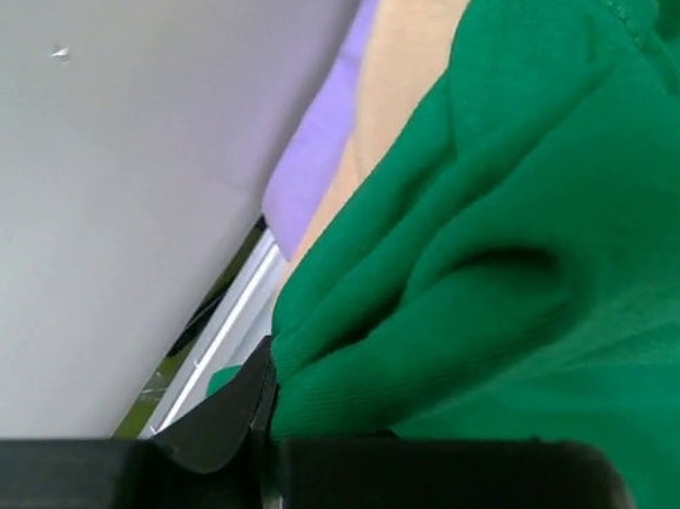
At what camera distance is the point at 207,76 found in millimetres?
290

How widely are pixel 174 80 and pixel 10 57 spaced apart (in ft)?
0.26

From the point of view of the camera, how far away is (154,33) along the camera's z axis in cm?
25.2

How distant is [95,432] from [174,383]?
0.09 meters

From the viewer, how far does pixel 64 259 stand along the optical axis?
0.29 m

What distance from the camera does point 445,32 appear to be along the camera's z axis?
241 millimetres

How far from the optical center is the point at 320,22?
1.076ft

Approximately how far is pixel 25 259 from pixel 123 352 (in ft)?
0.43

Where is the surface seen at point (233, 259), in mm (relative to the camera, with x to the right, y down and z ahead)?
(-78, 4, 391)

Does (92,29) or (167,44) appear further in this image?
(167,44)

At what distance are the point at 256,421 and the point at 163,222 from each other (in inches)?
10.65

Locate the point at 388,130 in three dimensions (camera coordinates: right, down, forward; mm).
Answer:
(23, -58, 258)

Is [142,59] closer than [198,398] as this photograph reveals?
Yes

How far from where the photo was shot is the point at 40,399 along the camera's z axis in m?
0.35

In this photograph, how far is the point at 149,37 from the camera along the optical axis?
0.821 feet

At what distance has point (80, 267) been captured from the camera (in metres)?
0.30

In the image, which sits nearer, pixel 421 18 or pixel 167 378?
pixel 421 18

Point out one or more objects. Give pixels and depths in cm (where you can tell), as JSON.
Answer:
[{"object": "beige tan cloth t-shirt", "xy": [417, 51], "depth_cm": 24.8}, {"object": "lilac purple cloth t-shirt", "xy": [318, 163], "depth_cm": 32.7}, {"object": "pale side wall", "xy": [52, 163], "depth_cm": 25.2}, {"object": "bright green cloth t-shirt", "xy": [548, 271]}]
